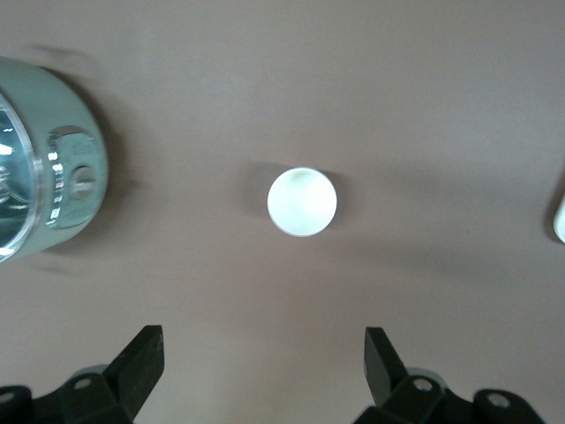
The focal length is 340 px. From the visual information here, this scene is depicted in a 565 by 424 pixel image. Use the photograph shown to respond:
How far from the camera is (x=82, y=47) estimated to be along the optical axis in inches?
17.53

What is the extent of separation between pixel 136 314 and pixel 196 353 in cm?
11.4

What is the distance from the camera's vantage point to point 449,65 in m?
0.414

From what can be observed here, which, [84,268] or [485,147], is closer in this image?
[485,147]

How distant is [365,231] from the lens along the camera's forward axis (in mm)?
473

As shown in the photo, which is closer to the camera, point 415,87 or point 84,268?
point 415,87

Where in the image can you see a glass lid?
(11, 181)

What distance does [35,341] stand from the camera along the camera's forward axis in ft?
1.854

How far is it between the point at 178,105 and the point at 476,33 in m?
0.379

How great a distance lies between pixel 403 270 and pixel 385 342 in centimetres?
37.0

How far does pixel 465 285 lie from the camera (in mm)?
479

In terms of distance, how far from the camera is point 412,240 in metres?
0.470

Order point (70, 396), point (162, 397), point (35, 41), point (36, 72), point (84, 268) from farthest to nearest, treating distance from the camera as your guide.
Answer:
point (162, 397) > point (84, 268) > point (35, 41) > point (36, 72) > point (70, 396)

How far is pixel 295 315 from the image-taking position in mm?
513

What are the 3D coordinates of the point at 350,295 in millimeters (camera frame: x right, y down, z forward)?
(94, 116, 497)

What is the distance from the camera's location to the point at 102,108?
1.517 feet

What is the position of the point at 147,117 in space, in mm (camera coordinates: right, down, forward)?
(-186, -133, 460)

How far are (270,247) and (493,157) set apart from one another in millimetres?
317
